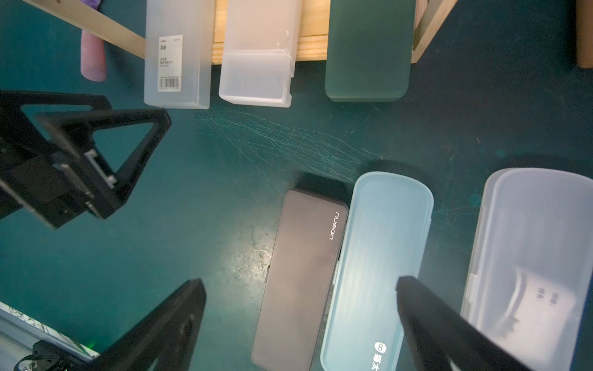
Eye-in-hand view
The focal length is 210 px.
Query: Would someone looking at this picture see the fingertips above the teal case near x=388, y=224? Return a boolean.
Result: False
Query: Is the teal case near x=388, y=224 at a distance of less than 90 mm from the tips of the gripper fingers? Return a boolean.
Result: False
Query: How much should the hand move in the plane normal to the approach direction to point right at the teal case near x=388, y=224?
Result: Right 90 mm, down 44 mm
